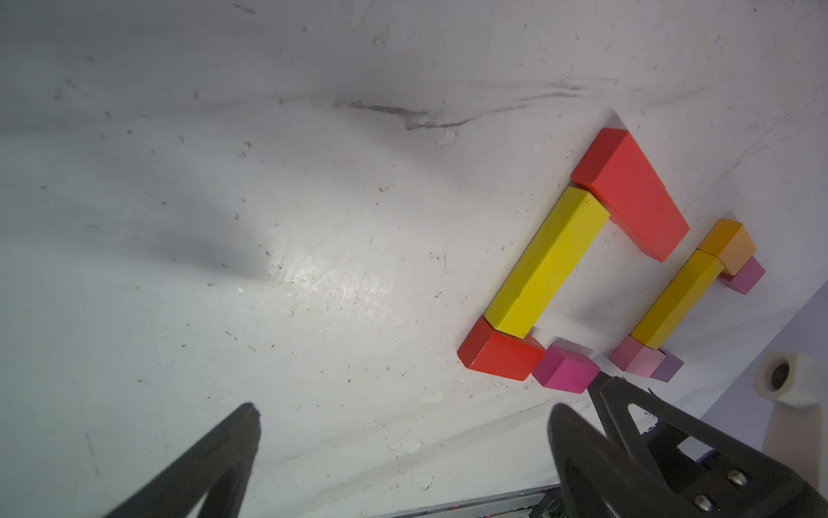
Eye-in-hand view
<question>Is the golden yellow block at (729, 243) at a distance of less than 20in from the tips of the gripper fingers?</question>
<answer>yes</answer>
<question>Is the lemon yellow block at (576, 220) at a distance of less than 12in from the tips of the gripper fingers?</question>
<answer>yes</answer>
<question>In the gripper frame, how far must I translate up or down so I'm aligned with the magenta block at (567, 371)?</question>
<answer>down: 3.6in</answer>
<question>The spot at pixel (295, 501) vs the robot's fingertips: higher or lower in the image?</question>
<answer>lower</answer>
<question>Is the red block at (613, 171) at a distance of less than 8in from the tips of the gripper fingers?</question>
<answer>yes</answer>
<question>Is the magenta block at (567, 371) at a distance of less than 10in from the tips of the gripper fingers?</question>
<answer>yes</answer>
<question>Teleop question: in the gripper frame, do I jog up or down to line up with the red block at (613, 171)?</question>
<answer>up</answer>
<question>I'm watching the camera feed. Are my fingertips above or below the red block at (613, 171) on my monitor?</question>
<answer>below</answer>
